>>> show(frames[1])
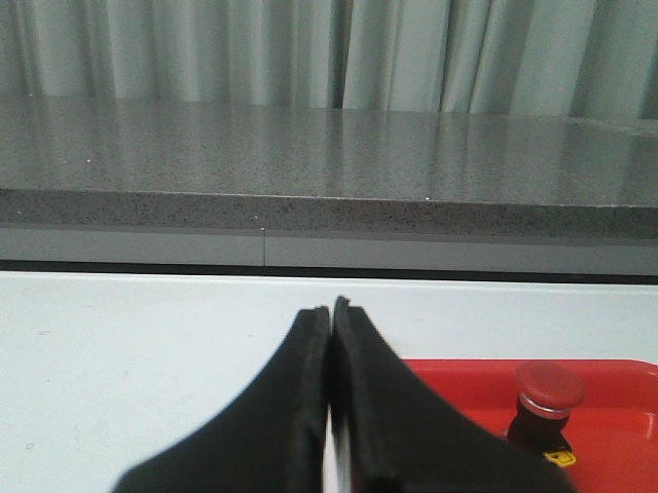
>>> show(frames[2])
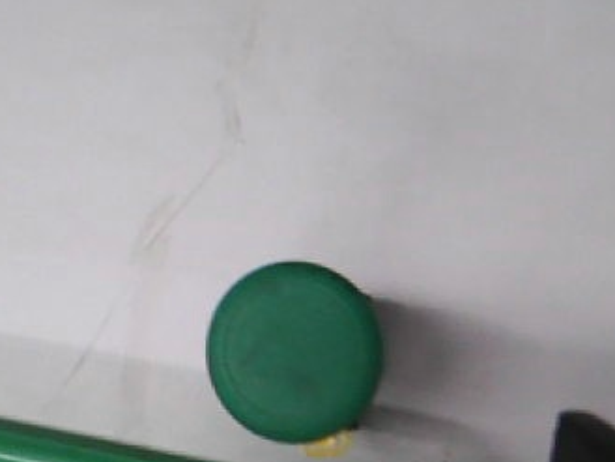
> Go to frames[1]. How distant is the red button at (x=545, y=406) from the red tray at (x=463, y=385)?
0.096 meters.
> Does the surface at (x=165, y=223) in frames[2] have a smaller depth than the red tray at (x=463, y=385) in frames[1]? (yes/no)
Yes.
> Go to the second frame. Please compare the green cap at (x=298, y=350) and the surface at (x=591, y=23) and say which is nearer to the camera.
The green cap at (x=298, y=350).
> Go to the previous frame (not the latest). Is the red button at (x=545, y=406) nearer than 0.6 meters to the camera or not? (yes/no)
Yes.
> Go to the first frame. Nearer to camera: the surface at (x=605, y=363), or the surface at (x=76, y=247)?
The surface at (x=605, y=363).
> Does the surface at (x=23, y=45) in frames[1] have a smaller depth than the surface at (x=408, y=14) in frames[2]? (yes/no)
No.
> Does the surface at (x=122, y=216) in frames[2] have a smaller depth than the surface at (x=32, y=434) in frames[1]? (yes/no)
Yes.
